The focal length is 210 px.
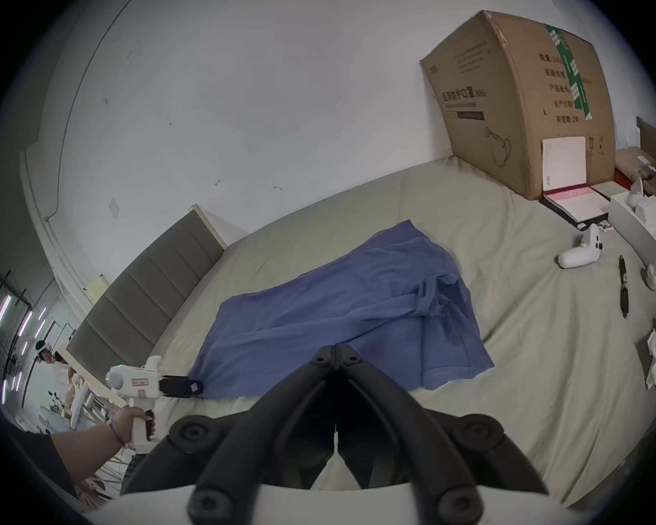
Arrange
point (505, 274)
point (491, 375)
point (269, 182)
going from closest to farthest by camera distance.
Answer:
point (491, 375)
point (505, 274)
point (269, 182)

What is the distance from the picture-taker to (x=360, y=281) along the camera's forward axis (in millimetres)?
421

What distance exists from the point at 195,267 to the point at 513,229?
1.393 meters

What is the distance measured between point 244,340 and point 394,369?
1.150 feet

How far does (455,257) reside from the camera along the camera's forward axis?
1.139 ft

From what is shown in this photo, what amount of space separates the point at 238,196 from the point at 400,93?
3.413ft

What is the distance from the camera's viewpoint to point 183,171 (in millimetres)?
1043

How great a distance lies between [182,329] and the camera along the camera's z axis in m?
0.672

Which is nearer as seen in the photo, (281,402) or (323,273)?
(281,402)

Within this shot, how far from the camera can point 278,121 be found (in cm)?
84.6

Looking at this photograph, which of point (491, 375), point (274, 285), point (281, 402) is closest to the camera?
point (281, 402)

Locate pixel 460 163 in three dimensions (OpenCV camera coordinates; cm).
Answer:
(55.4, -42.0, 68.6)

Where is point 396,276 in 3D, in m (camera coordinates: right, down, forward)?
(0.130, 0.027, 0.378)

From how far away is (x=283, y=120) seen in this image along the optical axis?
842 mm

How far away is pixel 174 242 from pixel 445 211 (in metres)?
1.284

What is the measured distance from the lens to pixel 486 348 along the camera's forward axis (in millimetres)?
200

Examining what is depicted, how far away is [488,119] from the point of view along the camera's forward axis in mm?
385

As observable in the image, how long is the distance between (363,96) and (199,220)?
1.199 m

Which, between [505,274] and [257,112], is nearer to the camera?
[505,274]

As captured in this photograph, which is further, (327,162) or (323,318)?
(327,162)

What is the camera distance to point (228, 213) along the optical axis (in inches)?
47.44

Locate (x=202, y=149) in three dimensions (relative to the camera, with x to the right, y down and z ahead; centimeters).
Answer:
(-74.5, -66.7, 95.1)

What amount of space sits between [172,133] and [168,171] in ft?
0.887
